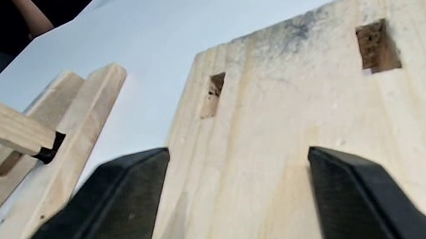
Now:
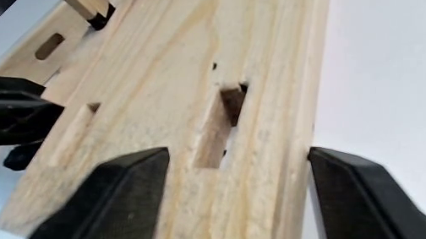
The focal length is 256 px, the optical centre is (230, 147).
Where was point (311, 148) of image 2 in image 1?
on the gripper
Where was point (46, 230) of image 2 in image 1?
on the gripper
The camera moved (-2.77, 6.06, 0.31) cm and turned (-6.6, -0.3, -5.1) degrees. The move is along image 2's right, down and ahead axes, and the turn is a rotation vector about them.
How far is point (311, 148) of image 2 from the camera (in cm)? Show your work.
In image 1: it moves with the camera, so can't triangulate
Estimated depth ≈ 9.4 cm
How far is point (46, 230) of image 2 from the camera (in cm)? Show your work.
In image 1: it moves with the camera, so can't triangulate
Estimated depth ≈ 5.6 cm
